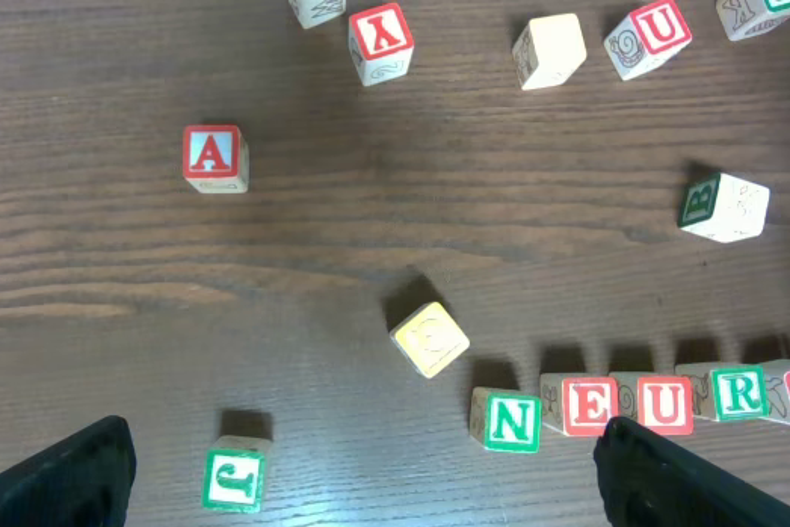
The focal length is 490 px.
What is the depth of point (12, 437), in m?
0.274
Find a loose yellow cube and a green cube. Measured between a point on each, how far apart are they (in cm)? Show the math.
Loose yellow cube: at (429, 335), depth ≈ 26.1 cm
Green cube: at (234, 479), depth ≈ 24.8 cm
Offset across the image ≈ 12.3 cm
Depth offset = 26.1 - 24.8 = 1.3 cm
Distance = sqrt(offset across the image^2 + depth offset^2) = sqrt(12.3^2 + 1.3^2) = 12.4 cm
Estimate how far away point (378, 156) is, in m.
0.302
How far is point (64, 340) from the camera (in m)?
0.280
